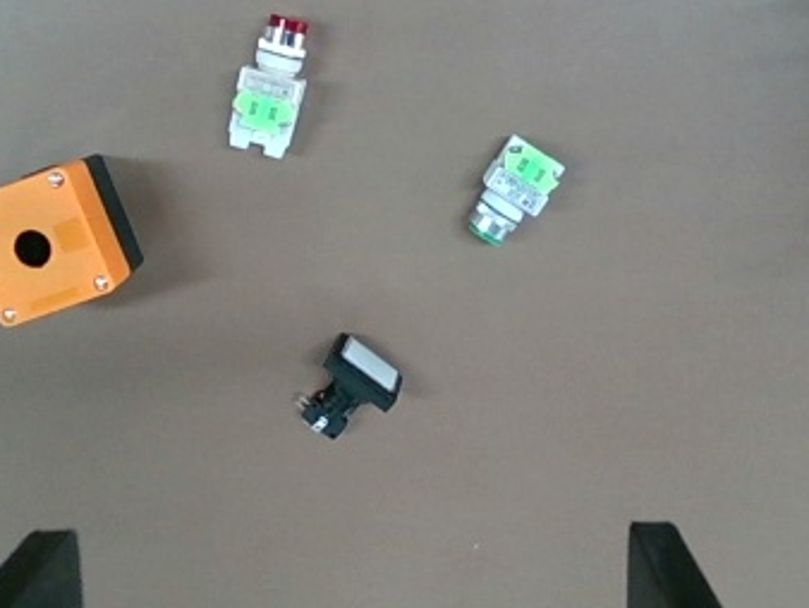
(1) By how much, and which way, is the orange box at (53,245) off to the side of the gripper (cm)?
Solution: 19.9 centimetres to the left
(2) Ignoring left-right and up-down, how far ahead of the fingers along the approach axis is the orange box (cm)?
Solution: about 36.5 centimetres
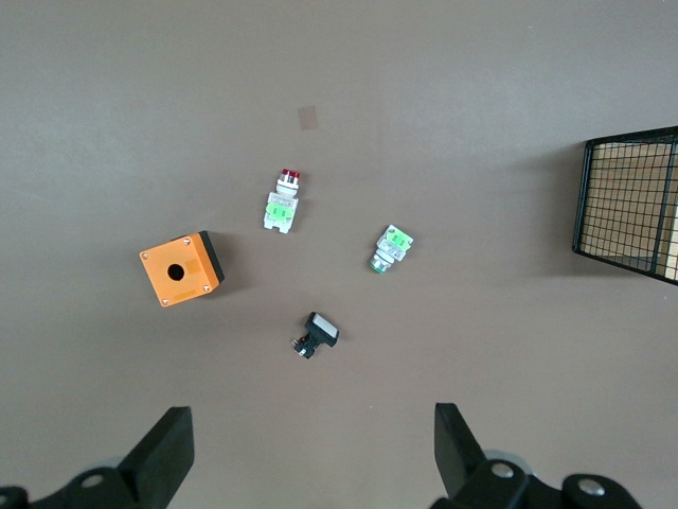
(3) By how much, and which way, is the orange box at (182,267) off to the side of the gripper (cm)?
Solution: 19.4 centimetres to the left
(4) Ignoring left-right and up-down, how far ahead of the fingers along the approach axis is the orange box (cm)?
Solution: about 36.2 centimetres
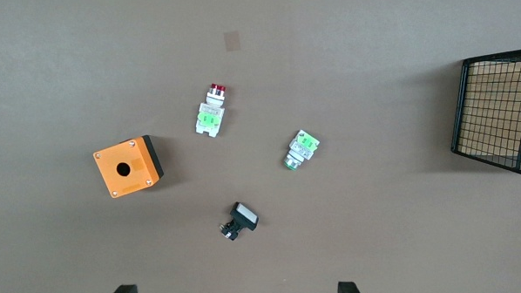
(5) By how much, and which way, is the orange box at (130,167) off to the side of the gripper (cm)?
Solution: 19.3 centimetres to the left
(6) Ignoring left-right and up-down, how far ahead of the fingers along the approach axis is the orange box (cm)?
Solution: about 35.9 centimetres
